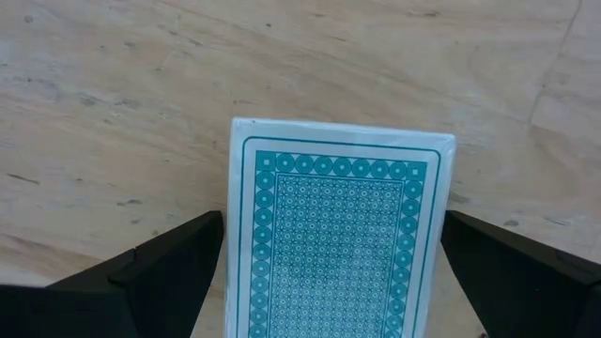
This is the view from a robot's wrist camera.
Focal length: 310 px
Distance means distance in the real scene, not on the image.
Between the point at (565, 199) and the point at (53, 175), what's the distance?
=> The distance separating the point at (565, 199) and the point at (53, 175) is roughly 187mm.
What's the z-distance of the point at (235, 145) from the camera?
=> From the viewpoint of this photo, the point at (235, 145) is 90mm away.
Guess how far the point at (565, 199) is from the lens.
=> The camera depth at the point at (565, 199) is 113mm.
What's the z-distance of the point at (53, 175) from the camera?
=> From where the picture was taken, the point at (53, 175) is about 105mm away.
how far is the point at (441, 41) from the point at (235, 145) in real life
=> The point at (441, 41) lies at a distance from the point at (235, 145) of about 77mm.
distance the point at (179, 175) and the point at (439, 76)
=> The straight-line distance between the point at (179, 175) and the point at (439, 76) is 96mm.
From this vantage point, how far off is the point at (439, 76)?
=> The point at (439, 76) lies at roughly 103mm from the camera.
